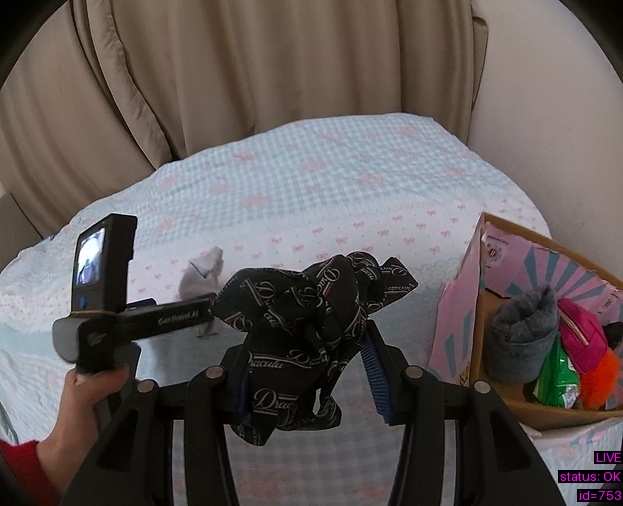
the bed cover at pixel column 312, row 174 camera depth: 399 mm
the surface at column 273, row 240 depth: 315 mm
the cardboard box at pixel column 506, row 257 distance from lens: 180 mm
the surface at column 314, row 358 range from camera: 90 mm
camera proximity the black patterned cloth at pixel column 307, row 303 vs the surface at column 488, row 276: the black patterned cloth at pixel column 307, row 303
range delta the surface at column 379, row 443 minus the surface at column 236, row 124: -489 mm
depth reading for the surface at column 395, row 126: 457 mm
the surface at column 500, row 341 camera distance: 151 mm
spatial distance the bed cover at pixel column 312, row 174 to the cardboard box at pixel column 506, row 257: 327 mm
